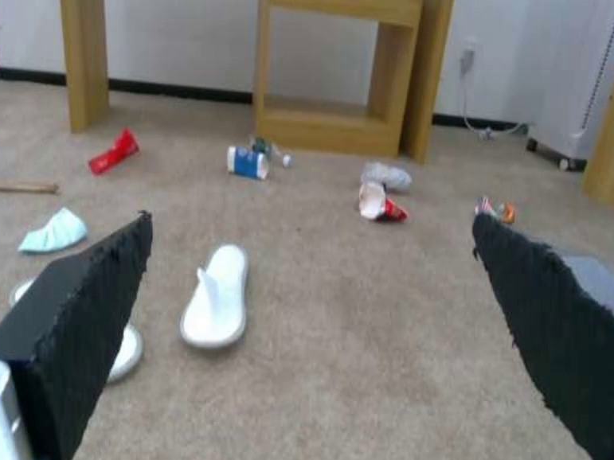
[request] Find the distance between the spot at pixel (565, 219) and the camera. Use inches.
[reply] 51.5 inches
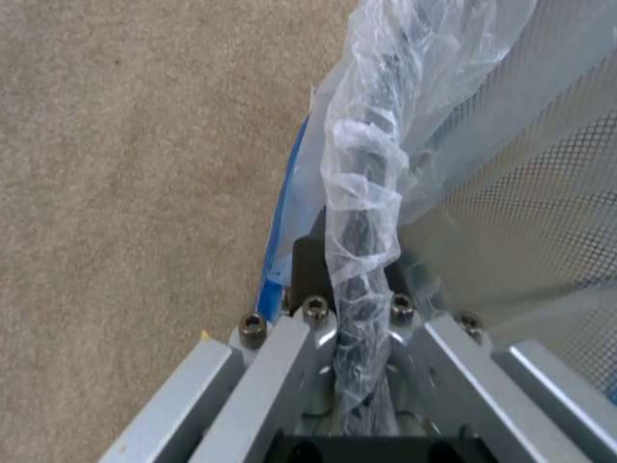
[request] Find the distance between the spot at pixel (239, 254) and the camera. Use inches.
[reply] 12.2 inches
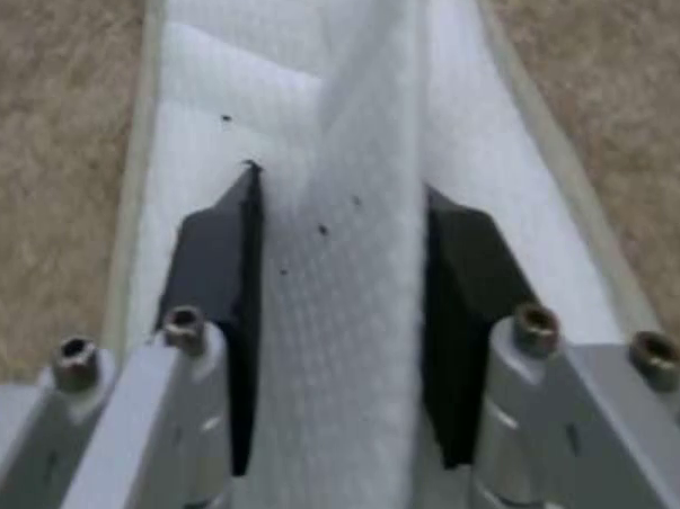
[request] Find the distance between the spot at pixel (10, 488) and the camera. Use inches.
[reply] 2.3 inches
